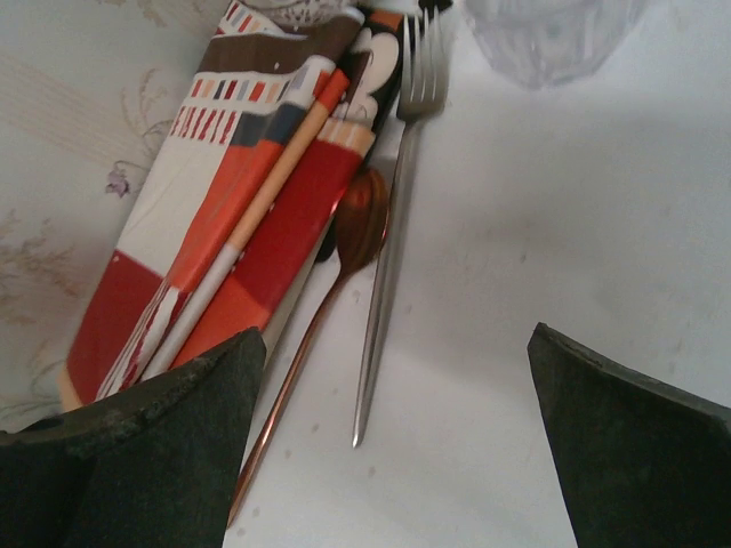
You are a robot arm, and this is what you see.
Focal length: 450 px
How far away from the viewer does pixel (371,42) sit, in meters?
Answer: Estimated at 0.243 metres.
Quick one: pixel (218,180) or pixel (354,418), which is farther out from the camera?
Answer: Pixel (218,180) is deeper.
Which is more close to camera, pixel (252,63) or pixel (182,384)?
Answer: Pixel (182,384), I think.
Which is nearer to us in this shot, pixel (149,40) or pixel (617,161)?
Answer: Pretty sure it's pixel (617,161).
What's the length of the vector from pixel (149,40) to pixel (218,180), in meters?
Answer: Close to 0.132 metres.
